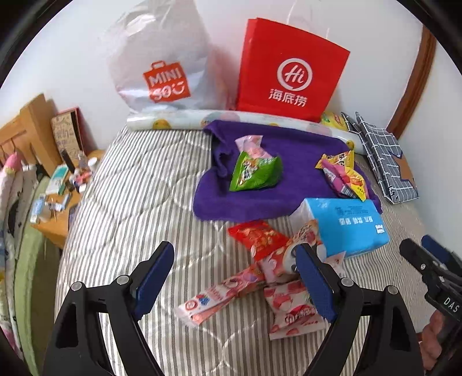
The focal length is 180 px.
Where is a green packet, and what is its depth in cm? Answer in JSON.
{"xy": [259, 173], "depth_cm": 26.0}
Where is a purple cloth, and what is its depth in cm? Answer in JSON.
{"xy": [300, 149], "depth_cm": 38.1}
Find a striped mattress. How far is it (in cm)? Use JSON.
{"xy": [137, 202], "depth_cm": 24.5}
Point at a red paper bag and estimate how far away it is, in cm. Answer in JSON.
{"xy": [291, 68], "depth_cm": 30.8}
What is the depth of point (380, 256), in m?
0.243
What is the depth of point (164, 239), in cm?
21.8
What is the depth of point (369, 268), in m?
0.225
